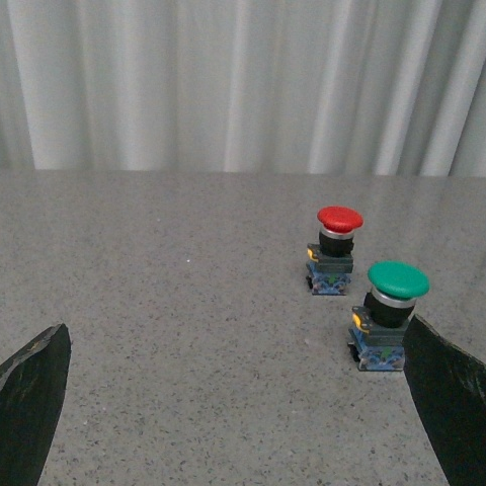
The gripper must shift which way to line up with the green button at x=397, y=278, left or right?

right

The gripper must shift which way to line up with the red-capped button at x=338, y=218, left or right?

right

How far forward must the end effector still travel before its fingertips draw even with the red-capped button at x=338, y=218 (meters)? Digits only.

0.231

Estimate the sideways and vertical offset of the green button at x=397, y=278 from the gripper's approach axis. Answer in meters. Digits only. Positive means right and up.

[0.124, -0.078]

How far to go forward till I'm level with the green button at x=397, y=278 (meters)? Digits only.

0.139

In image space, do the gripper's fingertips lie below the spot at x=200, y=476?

no

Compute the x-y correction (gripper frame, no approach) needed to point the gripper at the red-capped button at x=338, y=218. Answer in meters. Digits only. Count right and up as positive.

[0.115, -0.079]

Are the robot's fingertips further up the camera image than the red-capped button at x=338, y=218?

no

